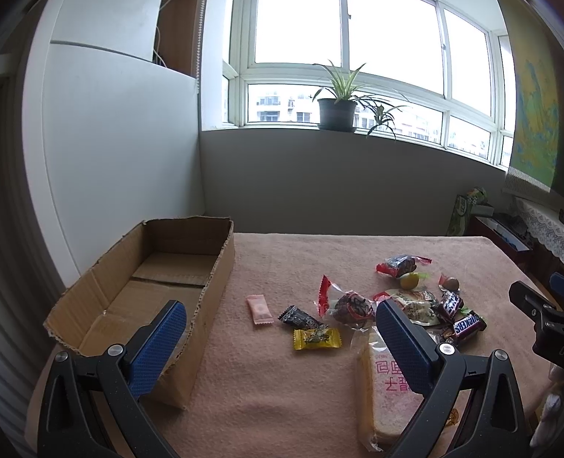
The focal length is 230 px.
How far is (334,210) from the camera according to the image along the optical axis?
2.761ft

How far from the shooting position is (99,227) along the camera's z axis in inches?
11.31

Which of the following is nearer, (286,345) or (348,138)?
(286,345)

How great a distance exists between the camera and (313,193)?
81.6cm

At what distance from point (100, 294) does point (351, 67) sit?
170.8 centimetres

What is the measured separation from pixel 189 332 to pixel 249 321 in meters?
0.10

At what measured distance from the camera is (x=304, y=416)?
134 millimetres

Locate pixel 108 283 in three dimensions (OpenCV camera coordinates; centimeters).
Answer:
(-23.2, 7.1, 22.9)

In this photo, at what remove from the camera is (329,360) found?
186 millimetres

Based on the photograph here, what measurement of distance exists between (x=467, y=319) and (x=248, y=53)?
1642 mm

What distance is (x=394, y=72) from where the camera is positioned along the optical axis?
1.19 m

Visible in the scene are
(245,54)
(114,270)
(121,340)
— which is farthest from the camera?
(245,54)

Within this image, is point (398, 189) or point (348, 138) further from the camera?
point (398, 189)

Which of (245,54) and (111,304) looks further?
(245,54)

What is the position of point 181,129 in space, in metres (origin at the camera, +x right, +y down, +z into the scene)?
(-0.297, -0.298, 0.580)

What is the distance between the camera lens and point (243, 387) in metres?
0.16

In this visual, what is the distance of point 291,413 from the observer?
0.14 meters

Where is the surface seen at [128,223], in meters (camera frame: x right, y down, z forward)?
(-0.306, -0.013, 0.376)

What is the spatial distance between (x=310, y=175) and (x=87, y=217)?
0.69 metres

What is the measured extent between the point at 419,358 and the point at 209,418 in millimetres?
165

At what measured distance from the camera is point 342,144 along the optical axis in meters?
0.74

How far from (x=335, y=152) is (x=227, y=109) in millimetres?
889

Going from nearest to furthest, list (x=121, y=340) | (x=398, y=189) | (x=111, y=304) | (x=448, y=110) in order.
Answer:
(x=121, y=340)
(x=111, y=304)
(x=398, y=189)
(x=448, y=110)
